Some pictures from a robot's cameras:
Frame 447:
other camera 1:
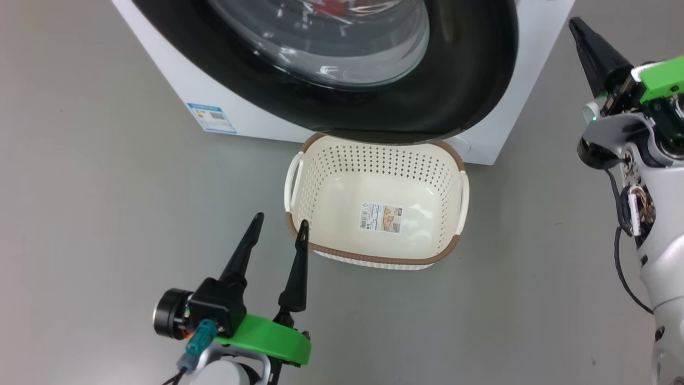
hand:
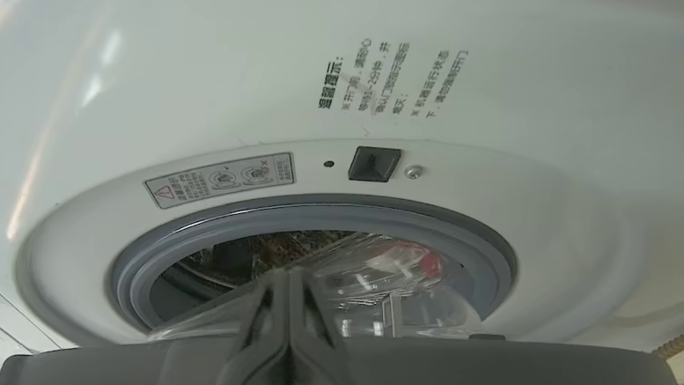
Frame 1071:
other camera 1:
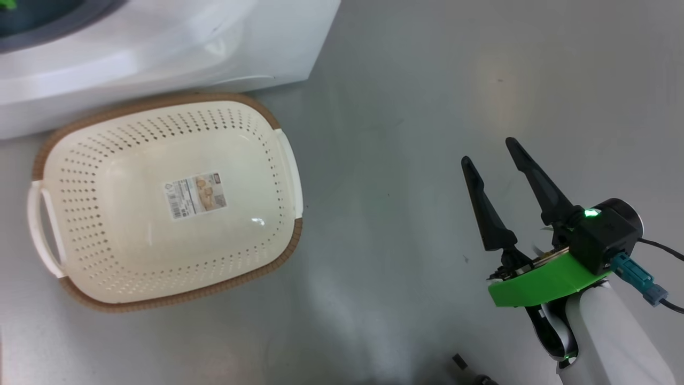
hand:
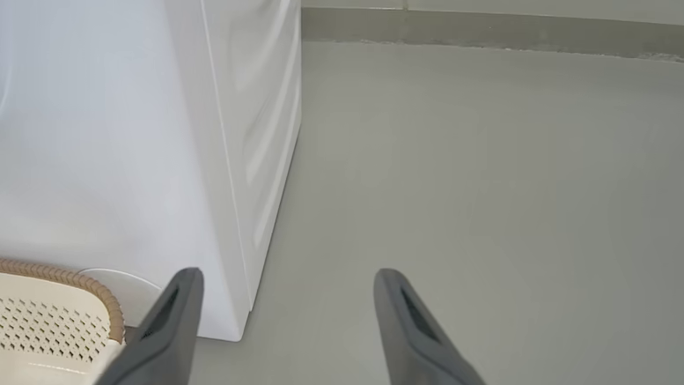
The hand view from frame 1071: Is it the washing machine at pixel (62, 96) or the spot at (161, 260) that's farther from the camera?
spot at (161, 260)
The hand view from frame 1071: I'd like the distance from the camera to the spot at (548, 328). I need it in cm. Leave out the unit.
49.7
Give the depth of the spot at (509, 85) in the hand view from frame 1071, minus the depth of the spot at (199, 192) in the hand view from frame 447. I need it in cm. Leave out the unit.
65.3
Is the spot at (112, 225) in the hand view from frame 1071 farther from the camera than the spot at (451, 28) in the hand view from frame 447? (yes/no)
yes
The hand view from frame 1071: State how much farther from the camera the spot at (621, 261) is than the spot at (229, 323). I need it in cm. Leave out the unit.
16.4
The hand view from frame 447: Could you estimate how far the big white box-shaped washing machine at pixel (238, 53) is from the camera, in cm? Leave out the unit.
12.8
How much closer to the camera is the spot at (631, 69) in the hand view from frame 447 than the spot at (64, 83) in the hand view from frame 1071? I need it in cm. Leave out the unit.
6.9
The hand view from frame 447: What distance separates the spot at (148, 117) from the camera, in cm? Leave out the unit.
14.7
